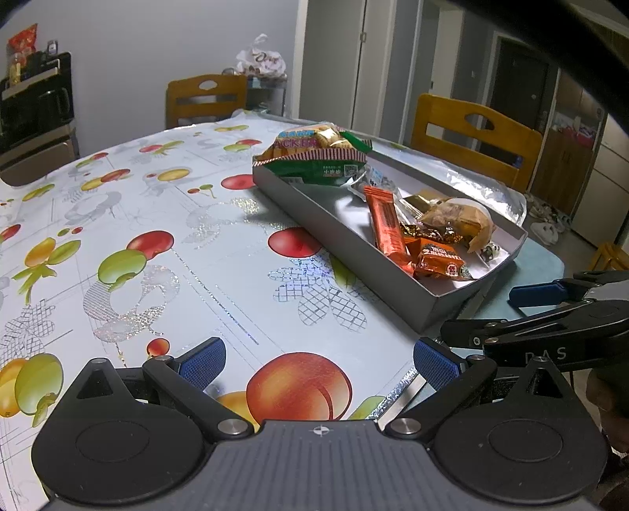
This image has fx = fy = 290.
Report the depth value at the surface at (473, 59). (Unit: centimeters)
263.6 cm
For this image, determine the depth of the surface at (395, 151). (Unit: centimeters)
49.4 cm
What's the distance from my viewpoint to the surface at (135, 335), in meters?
0.178 m
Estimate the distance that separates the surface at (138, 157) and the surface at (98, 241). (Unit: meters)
0.325 m
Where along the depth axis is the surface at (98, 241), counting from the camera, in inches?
10.3 in
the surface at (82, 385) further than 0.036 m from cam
Yes
